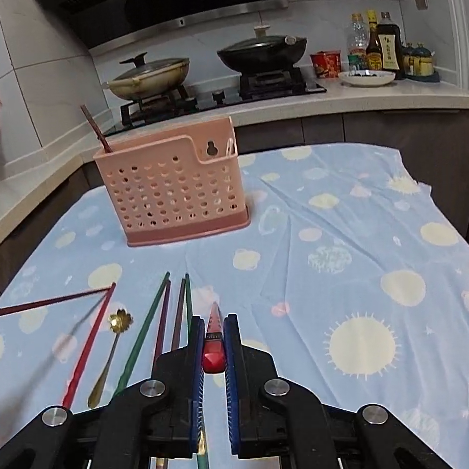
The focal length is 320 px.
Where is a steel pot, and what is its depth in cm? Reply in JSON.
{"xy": [263, 54], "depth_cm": 86.4}
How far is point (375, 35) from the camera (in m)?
0.894
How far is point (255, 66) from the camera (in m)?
0.927
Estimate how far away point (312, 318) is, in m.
0.287
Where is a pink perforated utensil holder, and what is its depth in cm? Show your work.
Position in the image: (172, 182)
Edges: (110, 196), (240, 171)
Span in the image = √((240 − 110)² + (196 − 171)²) = 132 px
Real span ≈ 18.1 cm
Depth = focal length × real span ÷ span in the image = 320 × 18.1 ÷ 132 = 43.9 cm
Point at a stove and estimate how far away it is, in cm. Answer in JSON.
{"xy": [288, 81], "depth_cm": 96.5}
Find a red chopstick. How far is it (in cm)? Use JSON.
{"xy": [92, 335], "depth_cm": 33.2}
